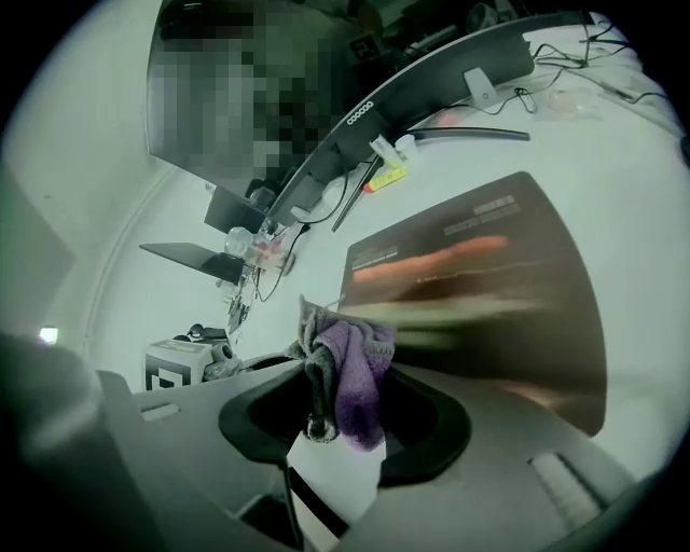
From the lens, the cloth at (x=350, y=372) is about 3.0 inches away.
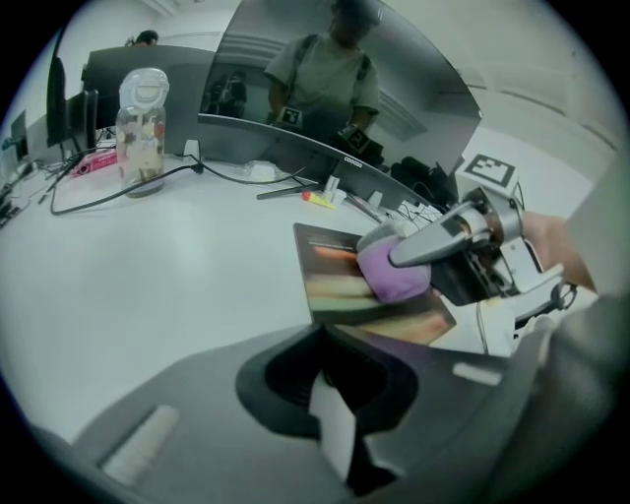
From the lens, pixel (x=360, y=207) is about 14.6 inches away.
